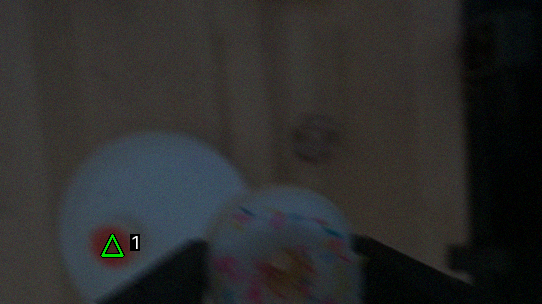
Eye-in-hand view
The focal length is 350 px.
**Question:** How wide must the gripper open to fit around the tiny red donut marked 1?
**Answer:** roughly 0.041m

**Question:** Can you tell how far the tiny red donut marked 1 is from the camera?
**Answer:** roughly 0.330m

